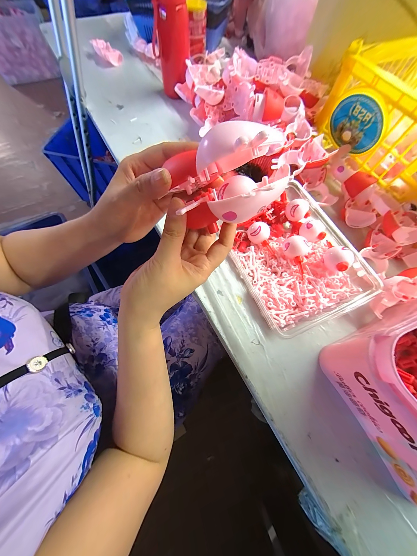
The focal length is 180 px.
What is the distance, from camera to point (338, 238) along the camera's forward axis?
0.918 ft

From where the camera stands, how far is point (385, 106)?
0.950 ft

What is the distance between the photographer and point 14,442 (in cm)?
15.0

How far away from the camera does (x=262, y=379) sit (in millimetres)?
237

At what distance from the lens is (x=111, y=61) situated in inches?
20.95

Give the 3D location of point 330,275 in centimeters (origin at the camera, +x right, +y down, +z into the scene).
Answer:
(17.3, -0.4, 25.7)

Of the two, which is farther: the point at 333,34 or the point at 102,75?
the point at 102,75

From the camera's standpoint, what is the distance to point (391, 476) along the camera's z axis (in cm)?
20.3

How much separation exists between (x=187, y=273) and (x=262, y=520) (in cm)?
95.3

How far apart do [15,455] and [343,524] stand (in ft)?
1.03

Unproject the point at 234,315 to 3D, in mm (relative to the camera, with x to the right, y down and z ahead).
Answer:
(38, 56, 267)

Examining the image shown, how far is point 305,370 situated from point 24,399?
1.035 ft

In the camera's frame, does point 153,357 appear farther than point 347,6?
No

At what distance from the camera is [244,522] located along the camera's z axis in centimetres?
63.0

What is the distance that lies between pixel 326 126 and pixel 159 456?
2.121 feet

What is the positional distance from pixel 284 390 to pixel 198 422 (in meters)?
0.79

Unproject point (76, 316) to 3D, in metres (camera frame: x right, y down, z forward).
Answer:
(-0.252, 0.073, 0.348)

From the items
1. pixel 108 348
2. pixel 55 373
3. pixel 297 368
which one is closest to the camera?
pixel 55 373

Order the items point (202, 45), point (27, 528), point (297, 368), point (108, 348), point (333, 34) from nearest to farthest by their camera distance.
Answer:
point (27, 528) < point (297, 368) < point (108, 348) < point (333, 34) < point (202, 45)

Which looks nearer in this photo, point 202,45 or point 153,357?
point 153,357

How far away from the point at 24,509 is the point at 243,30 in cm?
118.3

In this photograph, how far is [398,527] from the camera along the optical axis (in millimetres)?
187

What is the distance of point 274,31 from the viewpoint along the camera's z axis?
0.50 metres
